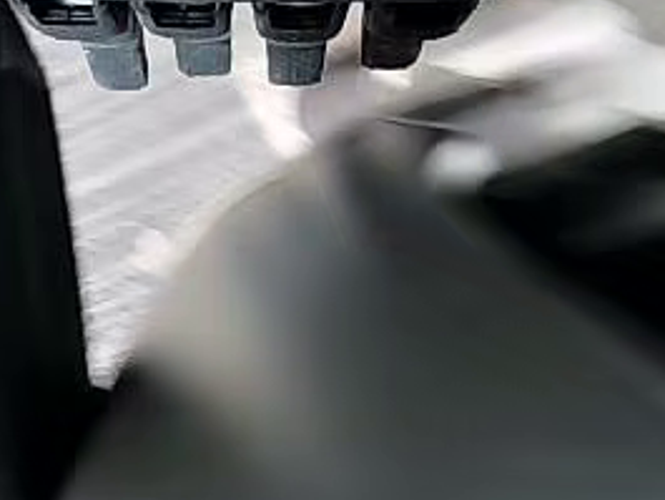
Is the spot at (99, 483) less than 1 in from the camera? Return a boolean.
false
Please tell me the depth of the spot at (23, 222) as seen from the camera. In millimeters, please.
48 mm.
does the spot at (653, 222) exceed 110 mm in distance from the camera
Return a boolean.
false
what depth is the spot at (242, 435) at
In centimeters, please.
About 6.1 cm from the camera.
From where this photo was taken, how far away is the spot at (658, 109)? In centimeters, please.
Maybe 21.9 cm.
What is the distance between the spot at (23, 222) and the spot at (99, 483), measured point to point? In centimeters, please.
2.5 cm
